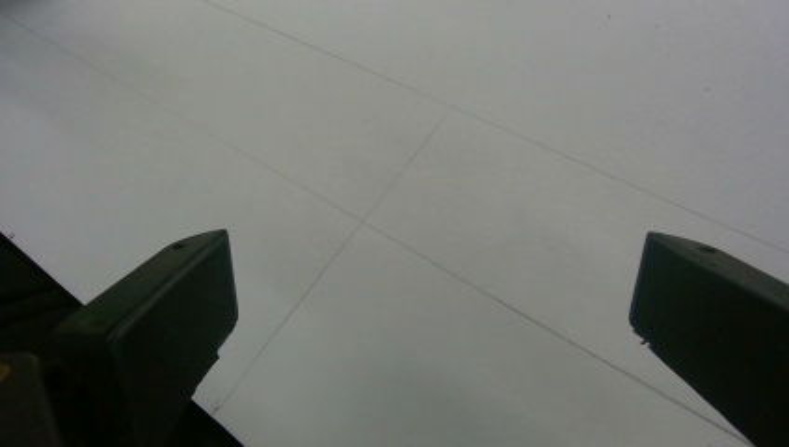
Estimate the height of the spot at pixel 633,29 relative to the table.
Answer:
Approx. 0.0 inches.
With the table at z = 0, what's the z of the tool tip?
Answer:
Approx. 3.2 inches.
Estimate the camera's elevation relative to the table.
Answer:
Approx. 7.2 inches.
